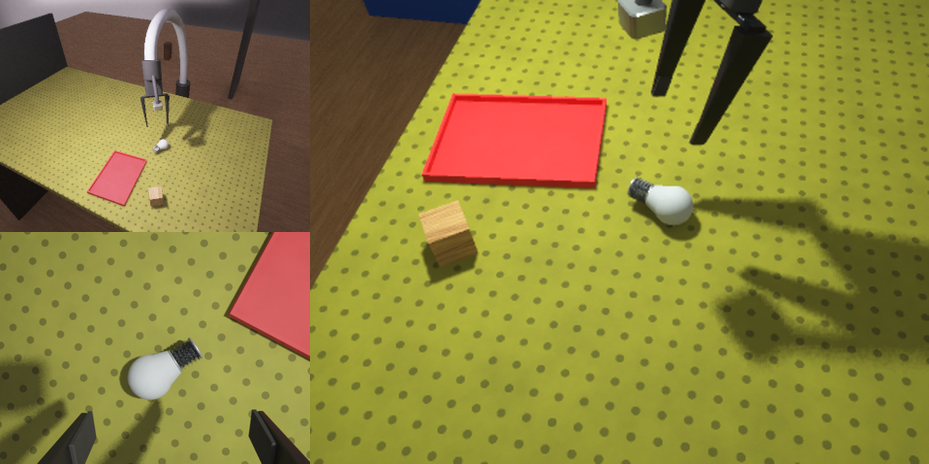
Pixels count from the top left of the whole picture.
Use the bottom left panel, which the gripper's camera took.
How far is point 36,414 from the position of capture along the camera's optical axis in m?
0.256

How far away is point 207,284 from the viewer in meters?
0.238

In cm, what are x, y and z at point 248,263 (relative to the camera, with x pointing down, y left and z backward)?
(-9.2, -10.2, -23.4)

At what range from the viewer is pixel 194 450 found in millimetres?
237

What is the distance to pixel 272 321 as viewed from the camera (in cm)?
22.7

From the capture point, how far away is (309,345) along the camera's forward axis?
223 millimetres

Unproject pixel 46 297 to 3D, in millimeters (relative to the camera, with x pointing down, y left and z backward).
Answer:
(-56, 121, -256)

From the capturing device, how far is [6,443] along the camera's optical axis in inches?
10.19

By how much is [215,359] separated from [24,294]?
0.741ft

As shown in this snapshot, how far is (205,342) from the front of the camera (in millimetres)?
237

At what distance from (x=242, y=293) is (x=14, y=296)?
9.87 inches

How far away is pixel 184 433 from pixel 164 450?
2.9cm

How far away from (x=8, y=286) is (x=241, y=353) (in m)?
0.271

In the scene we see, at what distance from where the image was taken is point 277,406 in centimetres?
22.9
